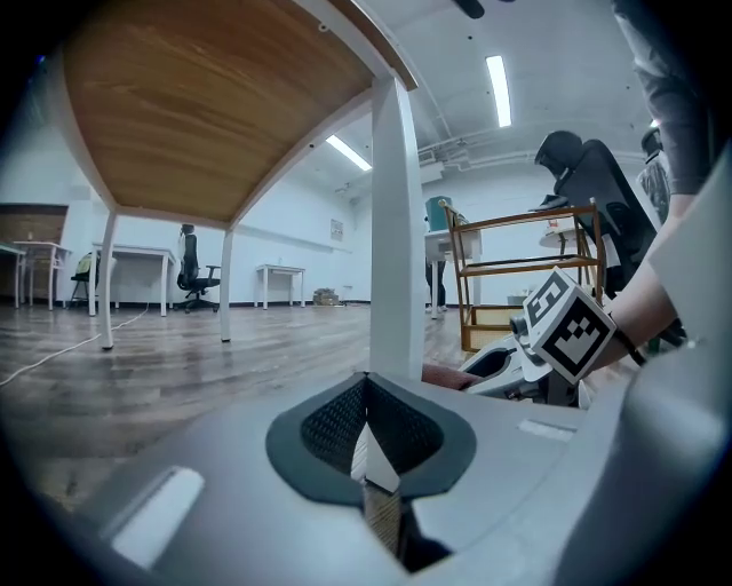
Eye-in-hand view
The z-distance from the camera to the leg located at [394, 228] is 0.183 meters.
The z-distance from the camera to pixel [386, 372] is 0.183 meters.
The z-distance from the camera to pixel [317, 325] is 1.481 meters.
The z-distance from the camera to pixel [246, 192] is 0.596 meters.
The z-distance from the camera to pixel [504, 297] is 2.710 meters.
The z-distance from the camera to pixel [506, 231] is 2.664 meters.
